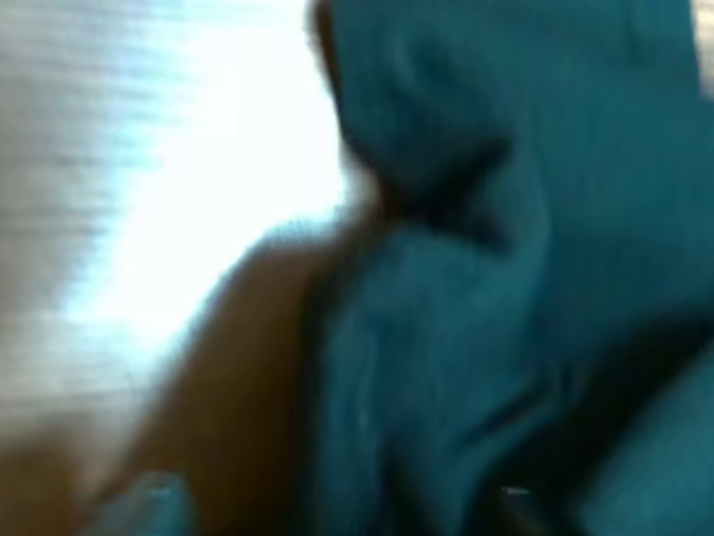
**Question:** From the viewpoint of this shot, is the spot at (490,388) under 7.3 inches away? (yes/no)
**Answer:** Yes

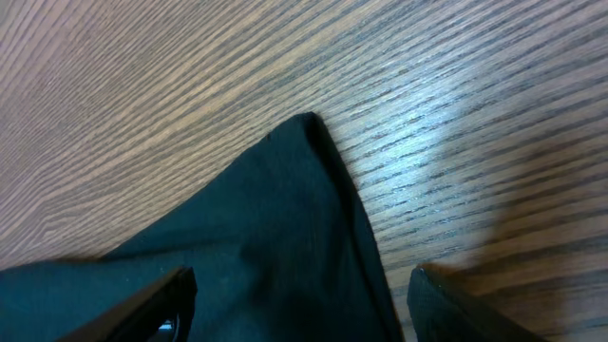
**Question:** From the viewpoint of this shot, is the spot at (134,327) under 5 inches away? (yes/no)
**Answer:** Yes

